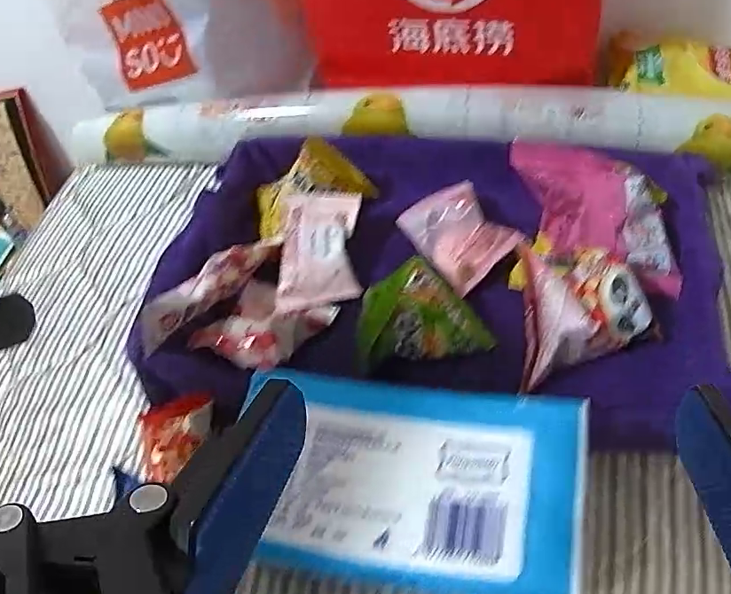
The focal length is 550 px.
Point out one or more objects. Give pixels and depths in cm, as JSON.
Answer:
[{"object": "purple cloth", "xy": [658, 376], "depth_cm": 25.0}, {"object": "blue box", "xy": [428, 482], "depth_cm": 21.1}]

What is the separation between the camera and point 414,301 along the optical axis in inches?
10.93

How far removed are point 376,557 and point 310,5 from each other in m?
0.375

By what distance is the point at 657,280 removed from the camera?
29.0 centimetres

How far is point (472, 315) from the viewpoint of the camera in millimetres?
304

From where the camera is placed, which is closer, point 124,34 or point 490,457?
point 490,457

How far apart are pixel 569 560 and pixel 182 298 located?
23.8 centimetres

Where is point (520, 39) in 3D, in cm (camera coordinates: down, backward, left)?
(-18.7, -35.2, -10.7)

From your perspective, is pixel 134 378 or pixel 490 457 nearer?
pixel 490 457

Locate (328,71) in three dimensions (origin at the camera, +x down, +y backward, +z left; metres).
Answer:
(-0.186, -0.430, 0.037)

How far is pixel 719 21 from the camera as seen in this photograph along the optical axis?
1.250ft

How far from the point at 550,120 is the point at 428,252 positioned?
12.6cm

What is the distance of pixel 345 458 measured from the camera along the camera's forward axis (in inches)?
8.83

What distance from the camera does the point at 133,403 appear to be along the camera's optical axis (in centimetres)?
33.7

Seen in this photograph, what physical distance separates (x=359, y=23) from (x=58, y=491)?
1.306ft

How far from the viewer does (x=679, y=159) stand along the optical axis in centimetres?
31.4

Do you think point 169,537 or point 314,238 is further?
point 314,238

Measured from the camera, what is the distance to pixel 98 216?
466 millimetres
